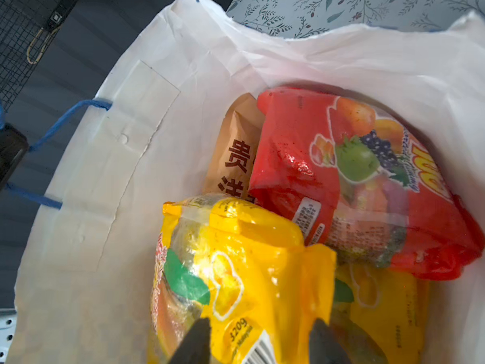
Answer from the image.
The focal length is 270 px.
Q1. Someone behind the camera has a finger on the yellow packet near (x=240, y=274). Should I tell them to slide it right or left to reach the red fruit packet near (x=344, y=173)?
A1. right

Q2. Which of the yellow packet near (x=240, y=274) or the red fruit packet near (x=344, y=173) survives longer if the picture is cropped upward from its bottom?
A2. the red fruit packet

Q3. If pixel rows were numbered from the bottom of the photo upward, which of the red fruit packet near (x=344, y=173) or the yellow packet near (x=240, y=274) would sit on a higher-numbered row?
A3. the red fruit packet

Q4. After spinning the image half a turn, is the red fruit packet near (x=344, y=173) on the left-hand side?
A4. yes

